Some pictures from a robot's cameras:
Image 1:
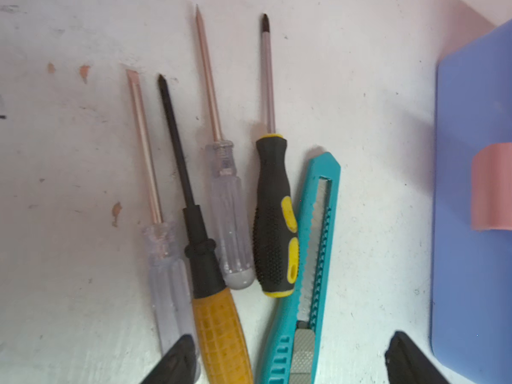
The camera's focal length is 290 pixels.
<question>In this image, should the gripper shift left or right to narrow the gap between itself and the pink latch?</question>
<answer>right</answer>
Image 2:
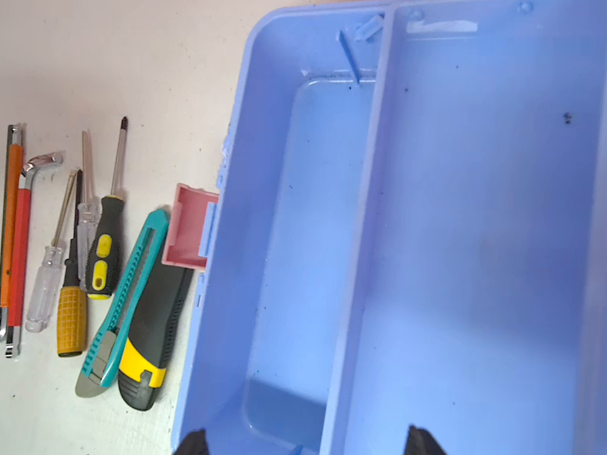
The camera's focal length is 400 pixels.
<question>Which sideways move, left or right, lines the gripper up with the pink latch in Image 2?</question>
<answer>left</answer>
